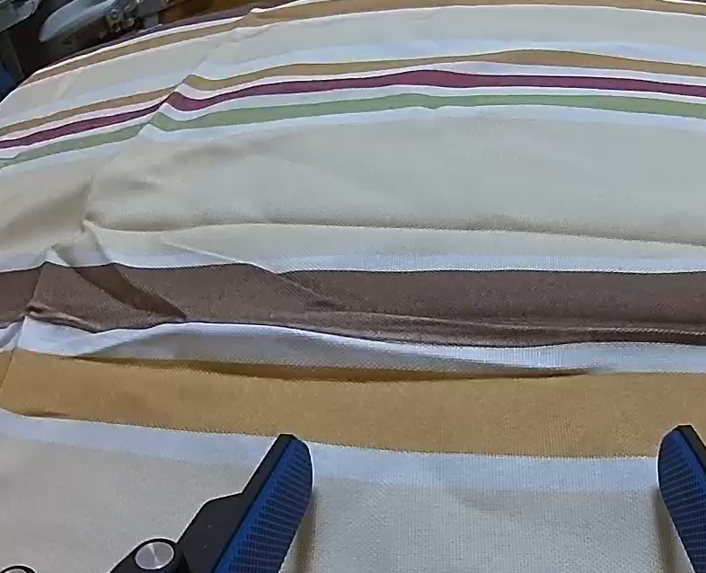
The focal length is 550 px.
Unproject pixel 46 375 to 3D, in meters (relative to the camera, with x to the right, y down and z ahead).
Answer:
(-0.106, 0.028, 0.164)

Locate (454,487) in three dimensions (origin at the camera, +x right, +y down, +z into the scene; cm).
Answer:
(2.2, 4.6, 11.8)

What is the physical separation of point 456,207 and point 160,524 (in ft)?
0.431

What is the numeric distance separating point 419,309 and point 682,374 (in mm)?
74

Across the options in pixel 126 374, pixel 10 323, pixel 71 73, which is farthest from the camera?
pixel 71 73

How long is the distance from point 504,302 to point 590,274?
2.7 cm

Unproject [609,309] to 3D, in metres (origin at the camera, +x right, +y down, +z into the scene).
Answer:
(0.070, 0.006, 0.140)

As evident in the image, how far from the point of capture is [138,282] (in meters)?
0.182

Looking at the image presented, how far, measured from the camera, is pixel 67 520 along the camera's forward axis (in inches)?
5.09

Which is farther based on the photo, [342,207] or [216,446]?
[342,207]

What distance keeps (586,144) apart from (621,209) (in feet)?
0.125

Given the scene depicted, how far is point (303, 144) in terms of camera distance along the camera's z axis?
0.721ft

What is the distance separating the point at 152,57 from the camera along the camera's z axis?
0.339 meters

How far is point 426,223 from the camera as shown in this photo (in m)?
0.175

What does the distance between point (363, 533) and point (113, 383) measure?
90mm

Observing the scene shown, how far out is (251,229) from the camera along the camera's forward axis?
190mm

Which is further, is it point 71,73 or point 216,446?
point 71,73

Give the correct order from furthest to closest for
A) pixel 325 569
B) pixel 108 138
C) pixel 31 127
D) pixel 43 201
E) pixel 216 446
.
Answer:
pixel 31 127 > pixel 108 138 > pixel 43 201 > pixel 216 446 > pixel 325 569

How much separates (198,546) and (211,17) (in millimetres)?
382

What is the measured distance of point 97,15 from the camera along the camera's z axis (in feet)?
5.487

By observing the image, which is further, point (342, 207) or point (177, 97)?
point (177, 97)

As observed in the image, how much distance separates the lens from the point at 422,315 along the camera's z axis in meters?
0.153

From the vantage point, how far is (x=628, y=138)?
0.188 metres
